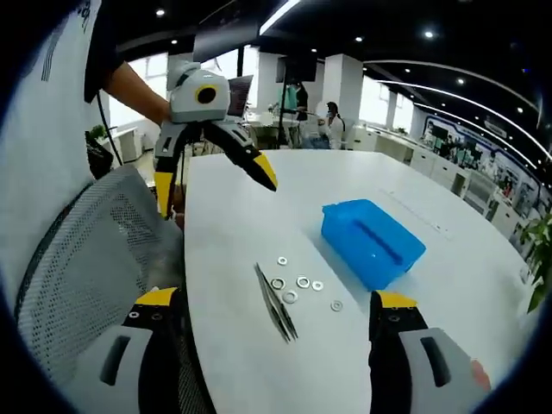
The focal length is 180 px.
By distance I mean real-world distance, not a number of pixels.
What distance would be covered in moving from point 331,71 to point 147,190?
477.3 centimetres

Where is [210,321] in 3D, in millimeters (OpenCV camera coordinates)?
(-77, 128, 174)

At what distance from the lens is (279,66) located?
1.608 metres

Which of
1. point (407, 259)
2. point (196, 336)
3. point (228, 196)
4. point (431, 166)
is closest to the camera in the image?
point (196, 336)

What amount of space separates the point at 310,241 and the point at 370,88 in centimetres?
577.5

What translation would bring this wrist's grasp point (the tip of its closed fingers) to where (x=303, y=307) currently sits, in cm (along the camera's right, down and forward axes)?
(2.8, 5.7, 7.7)

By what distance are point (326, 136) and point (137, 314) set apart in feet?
8.243

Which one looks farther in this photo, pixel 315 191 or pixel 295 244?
pixel 315 191

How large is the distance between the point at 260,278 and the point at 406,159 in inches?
160.36

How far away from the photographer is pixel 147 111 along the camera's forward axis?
0.205 meters

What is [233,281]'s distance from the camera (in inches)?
8.97

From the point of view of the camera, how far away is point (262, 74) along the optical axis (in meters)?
3.334

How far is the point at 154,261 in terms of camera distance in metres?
0.212

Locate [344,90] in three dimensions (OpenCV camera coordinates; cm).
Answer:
(155.3, -279.3, 335.6)

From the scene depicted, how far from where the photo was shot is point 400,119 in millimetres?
4514

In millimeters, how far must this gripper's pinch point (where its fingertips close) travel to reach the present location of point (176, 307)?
76

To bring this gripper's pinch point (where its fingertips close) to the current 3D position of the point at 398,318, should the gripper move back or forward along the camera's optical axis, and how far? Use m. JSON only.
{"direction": "back", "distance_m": 0.061}

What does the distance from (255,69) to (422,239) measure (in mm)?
4550

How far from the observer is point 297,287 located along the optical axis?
22.9 centimetres

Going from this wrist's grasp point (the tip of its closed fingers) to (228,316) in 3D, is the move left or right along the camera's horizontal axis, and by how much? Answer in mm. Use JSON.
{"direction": "left", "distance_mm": 61}

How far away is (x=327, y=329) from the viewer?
0.582 feet

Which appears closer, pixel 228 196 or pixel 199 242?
pixel 199 242

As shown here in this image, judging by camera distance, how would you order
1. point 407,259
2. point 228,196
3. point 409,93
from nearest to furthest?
point 407,259, point 228,196, point 409,93

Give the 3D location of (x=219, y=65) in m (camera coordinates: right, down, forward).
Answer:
(-1.262, -3.181, 2.871)

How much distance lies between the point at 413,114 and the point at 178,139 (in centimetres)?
702.6

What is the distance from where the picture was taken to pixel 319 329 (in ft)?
0.581

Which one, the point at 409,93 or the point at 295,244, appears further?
the point at 409,93
